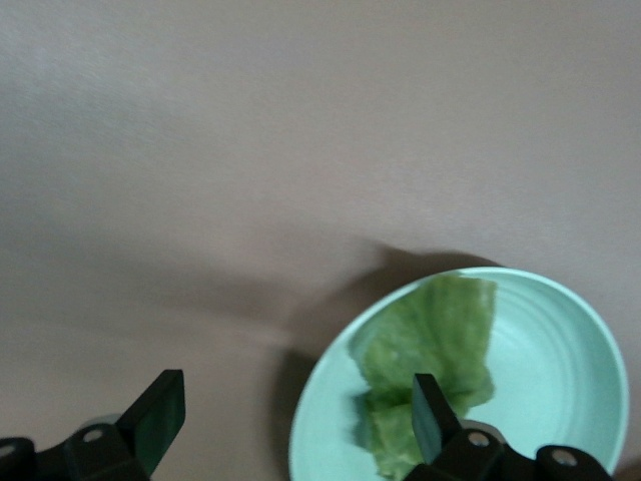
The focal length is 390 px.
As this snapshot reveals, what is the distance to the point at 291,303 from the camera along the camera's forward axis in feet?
0.69

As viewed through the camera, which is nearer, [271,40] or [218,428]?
[271,40]

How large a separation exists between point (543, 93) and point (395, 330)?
153 millimetres

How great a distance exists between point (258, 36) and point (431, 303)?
15.3cm

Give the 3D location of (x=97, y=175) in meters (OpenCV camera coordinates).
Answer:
(-0.109, -0.033, 0.185)

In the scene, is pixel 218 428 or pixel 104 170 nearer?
pixel 104 170

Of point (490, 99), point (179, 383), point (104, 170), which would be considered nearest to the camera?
point (179, 383)

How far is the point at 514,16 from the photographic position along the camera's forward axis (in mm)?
203

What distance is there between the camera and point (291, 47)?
189 millimetres

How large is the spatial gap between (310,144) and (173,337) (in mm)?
123

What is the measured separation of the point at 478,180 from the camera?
0.21 meters

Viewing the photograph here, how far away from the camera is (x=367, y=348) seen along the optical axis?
0.20 meters

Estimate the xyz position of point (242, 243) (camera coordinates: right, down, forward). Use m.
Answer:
(-0.042, -0.001, 0.201)

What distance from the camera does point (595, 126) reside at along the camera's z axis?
220 mm

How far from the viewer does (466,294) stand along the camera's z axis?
0.612 ft

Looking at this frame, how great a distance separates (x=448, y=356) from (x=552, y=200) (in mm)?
113

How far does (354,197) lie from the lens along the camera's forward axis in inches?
8.11

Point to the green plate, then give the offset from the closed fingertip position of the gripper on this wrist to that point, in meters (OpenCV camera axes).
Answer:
(561, 340), offset (0.151, -0.006, 0.063)

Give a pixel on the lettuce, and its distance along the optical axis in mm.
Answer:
[434,340], 190 mm
